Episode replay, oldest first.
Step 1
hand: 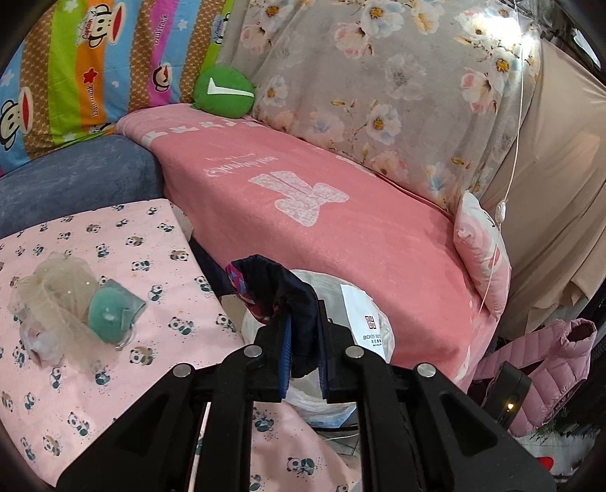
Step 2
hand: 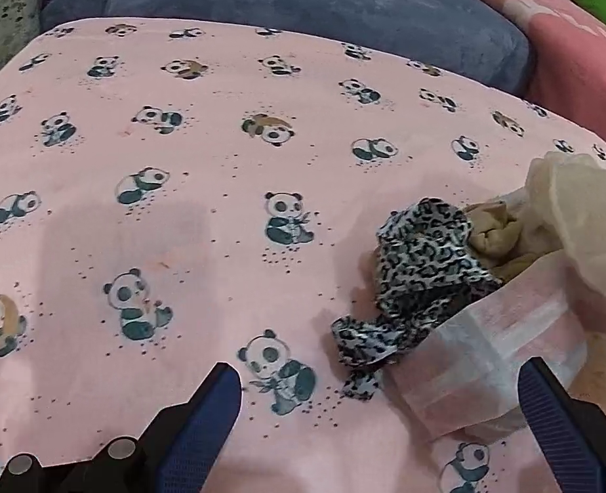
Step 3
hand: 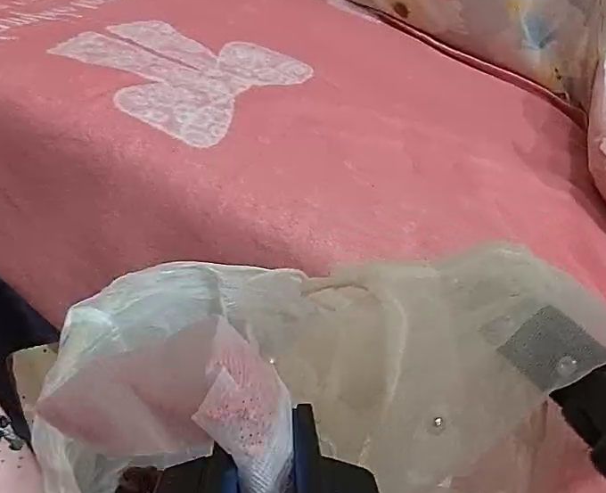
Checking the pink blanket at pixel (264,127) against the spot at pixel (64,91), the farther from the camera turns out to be the pink blanket at pixel (264,127).
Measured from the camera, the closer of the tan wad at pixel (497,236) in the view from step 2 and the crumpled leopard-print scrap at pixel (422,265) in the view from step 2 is the crumpled leopard-print scrap.
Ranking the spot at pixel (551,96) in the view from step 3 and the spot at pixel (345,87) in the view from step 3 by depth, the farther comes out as the spot at pixel (551,96) in the view from step 3.
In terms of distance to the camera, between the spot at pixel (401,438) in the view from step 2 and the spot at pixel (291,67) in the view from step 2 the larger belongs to the spot at pixel (291,67) in the view from step 2.
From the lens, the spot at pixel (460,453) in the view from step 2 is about 15 cm away.
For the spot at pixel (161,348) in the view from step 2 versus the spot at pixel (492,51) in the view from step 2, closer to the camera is the spot at pixel (161,348) in the view from step 2.
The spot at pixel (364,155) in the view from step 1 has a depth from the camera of 99 cm.
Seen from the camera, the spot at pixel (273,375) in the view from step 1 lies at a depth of 7 cm.
